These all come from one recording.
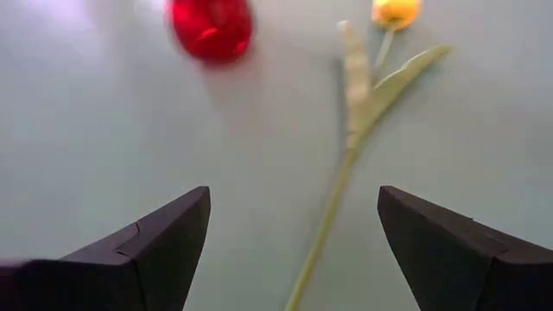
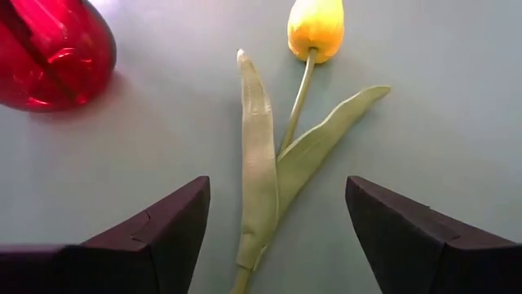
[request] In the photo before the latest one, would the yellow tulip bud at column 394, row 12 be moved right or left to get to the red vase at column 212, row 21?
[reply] Left.
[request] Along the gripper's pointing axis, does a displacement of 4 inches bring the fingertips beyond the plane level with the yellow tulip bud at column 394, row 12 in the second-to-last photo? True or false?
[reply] False.
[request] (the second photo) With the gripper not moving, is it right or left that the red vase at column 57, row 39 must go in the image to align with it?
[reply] Right.
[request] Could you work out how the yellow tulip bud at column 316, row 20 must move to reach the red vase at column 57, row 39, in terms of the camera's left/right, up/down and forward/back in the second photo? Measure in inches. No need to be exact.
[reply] Left 5 inches, then down 1 inch, then back 1 inch.
